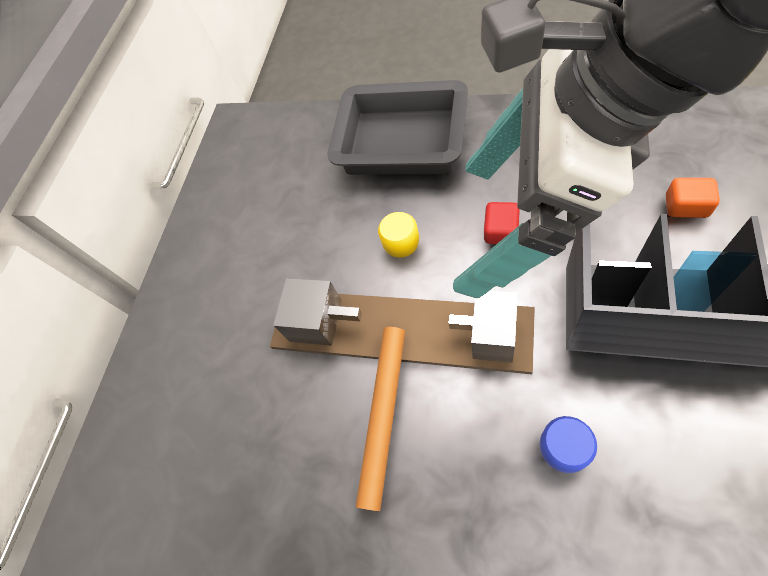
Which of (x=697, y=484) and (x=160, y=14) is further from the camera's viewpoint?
(x=160, y=14)

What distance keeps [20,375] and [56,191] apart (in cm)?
32.7

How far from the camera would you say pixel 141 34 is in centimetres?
104.7

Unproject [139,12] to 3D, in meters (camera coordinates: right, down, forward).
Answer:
(-0.537, -0.606, 1.069)

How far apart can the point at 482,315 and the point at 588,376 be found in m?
0.155

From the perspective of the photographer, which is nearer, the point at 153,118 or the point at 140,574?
the point at 140,574

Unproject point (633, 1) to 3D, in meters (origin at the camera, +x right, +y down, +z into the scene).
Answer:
(0.117, -0.135, 0.229)

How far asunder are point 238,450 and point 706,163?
77.3 centimetres

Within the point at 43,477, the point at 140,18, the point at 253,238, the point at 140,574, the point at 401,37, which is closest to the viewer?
the point at 140,574

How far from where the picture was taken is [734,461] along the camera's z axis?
1.752ft

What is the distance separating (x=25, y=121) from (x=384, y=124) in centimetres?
58.0

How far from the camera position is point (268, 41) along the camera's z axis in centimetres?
232.6

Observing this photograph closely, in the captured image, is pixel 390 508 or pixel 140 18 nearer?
pixel 390 508

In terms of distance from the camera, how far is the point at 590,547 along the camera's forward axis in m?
0.523

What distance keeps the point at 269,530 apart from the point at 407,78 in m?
1.904

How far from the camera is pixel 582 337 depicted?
0.569 meters

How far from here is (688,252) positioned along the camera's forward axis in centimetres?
65.1

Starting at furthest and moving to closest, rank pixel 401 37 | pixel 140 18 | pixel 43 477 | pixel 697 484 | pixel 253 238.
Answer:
pixel 401 37 → pixel 140 18 → pixel 43 477 → pixel 253 238 → pixel 697 484

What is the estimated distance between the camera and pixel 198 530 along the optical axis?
0.607 metres

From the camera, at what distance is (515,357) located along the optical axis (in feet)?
2.036

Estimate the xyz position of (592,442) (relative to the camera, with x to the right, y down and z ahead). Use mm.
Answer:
(227, 168, 529)

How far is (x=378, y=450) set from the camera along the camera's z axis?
1.900ft

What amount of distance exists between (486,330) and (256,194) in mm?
482
